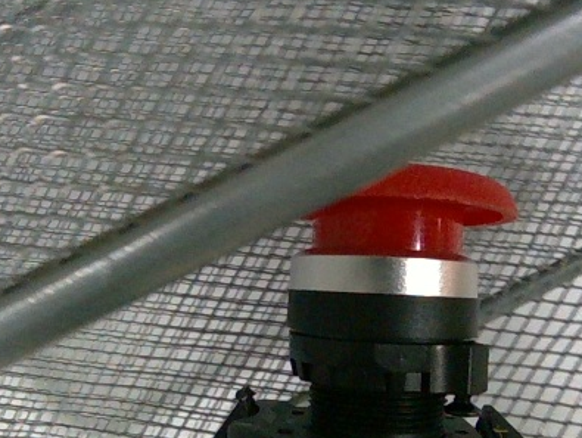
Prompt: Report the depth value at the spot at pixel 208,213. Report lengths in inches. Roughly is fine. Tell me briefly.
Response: Roughly 3 inches from the viewpoint.

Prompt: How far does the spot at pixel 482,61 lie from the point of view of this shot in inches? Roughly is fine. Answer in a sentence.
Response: It's 3 inches away.

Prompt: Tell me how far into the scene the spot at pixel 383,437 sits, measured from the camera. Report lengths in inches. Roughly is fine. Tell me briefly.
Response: Approximately 3 inches.

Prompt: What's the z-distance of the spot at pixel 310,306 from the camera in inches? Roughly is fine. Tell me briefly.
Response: 3 inches, roughly.

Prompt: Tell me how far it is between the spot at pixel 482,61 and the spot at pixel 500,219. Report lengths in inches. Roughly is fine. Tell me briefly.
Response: Best guess: 1 inch.

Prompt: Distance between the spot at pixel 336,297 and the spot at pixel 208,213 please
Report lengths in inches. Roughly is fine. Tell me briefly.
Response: Close to 1 inch.

